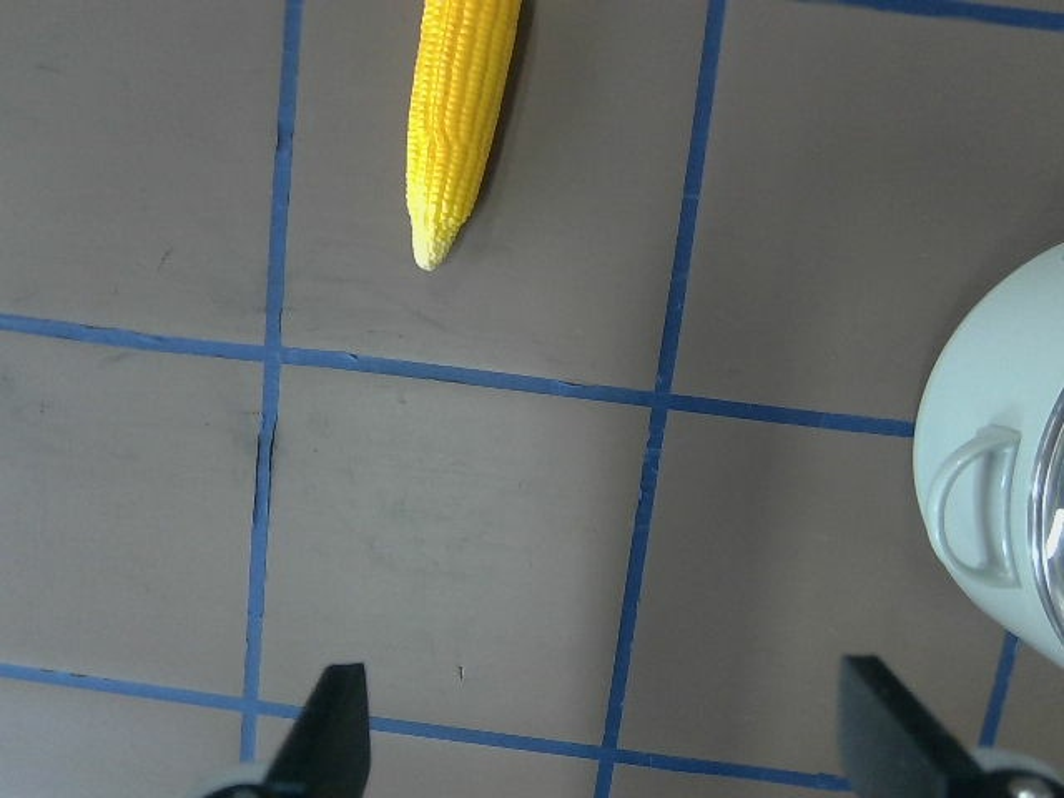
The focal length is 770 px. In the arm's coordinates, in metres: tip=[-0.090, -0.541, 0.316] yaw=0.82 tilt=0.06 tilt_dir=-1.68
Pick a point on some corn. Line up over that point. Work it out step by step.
Corn: at (467, 34)
Where the gripper would land: (583, 420)
Offset right in the picture ≈ -0.060 m
Offset up in the picture ≈ 0.216 m
Picture right, in the arm's axes = (cos(yaw), sin(yaw)) = (cos(0.82), sin(0.82)) = (0.682, 0.731)
Picture up, in the arm's axes = (-sin(yaw), cos(yaw)) = (-0.731, 0.682)
Move = offset right × picture right + offset up × picture up = -0.060 × (0.682, 0.731) + 0.216 × (-0.731, 0.682) = (-0.199, 0.103) m
Goal = tip + move = (-0.090, -0.541) + (-0.199, 0.103) = (-0.289, -0.438) m
Distance to move = √((-0.199)² + 0.103²) = 0.224 m
Lined up to begin with (within 0.02 m)? 0.224 ≥ 0.02, so no
